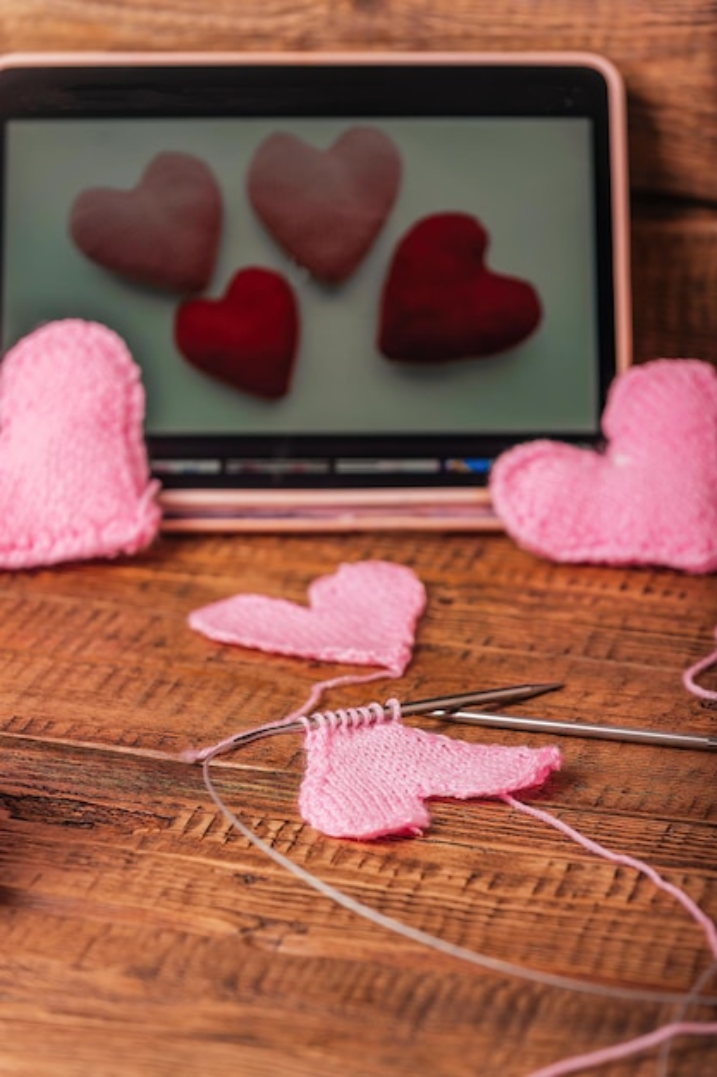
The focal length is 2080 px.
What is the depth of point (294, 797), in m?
0.57
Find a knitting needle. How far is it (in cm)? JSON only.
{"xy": [404, 709], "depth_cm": 60.3}
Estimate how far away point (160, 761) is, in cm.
59.0
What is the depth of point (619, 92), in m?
0.74
